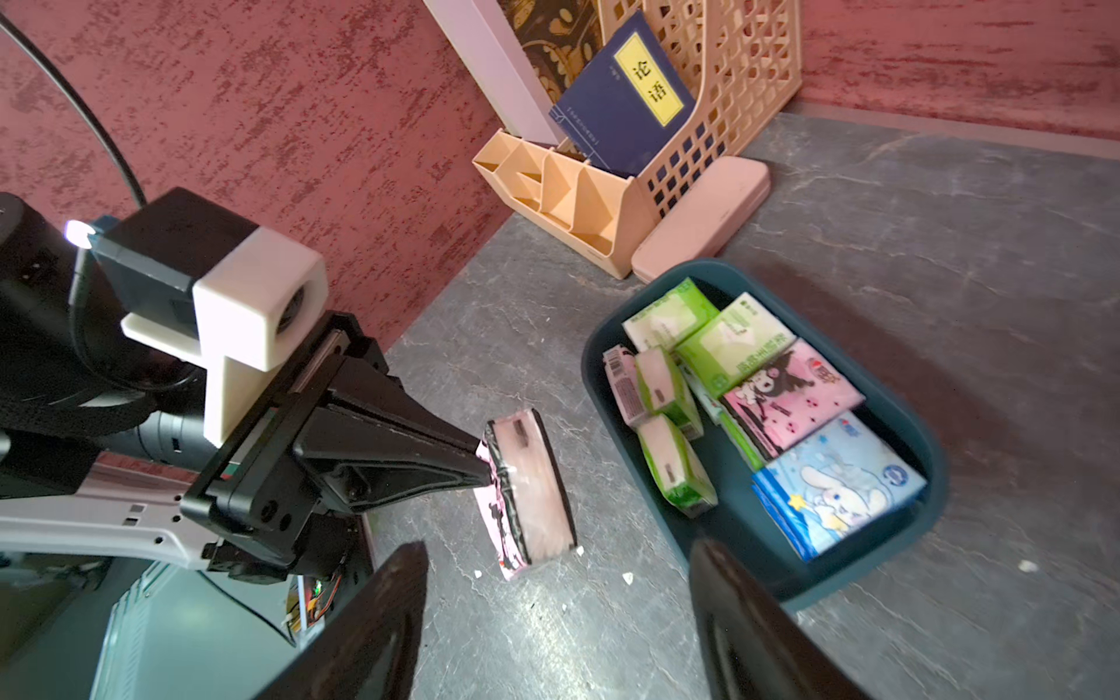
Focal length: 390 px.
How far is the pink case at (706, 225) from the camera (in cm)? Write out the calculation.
True size: about 7.0 cm
Endpoints: (679, 201), (726, 242)
Size in the image = sqrt((726 - 679)^2 + (242 - 201)^2) = 62 px
Depth = focal length * true size / size in the image = 390 * 7.0 / 62 = 44.0 cm
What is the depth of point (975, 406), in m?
0.266
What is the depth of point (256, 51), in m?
0.470
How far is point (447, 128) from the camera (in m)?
0.622
